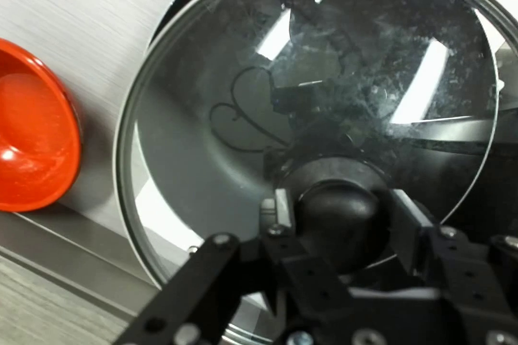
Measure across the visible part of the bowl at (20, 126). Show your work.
Physical size: about 15.0 cm
Edge pixels: (23, 49), (23, 211)
Size in pixels = 211 - 49 = 162 px
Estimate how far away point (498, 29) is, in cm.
16.2
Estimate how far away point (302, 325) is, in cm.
8.6
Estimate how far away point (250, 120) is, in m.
0.18
